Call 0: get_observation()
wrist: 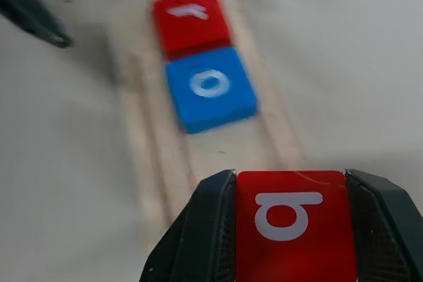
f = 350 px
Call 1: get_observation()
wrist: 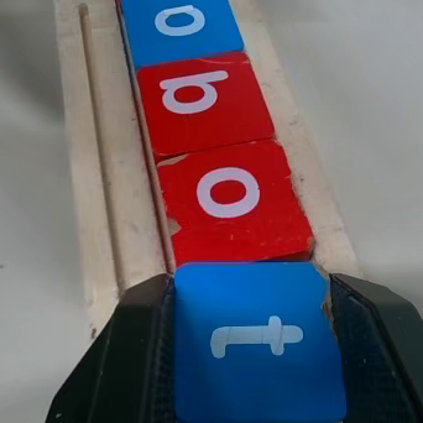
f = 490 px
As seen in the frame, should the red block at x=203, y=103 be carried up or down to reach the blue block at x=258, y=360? down
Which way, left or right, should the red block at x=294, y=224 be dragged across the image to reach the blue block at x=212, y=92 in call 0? left
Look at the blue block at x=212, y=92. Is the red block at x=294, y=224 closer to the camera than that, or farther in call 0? closer
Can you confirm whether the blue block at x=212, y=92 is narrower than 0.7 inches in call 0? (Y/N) N
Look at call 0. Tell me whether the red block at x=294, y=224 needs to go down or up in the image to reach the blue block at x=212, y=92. up
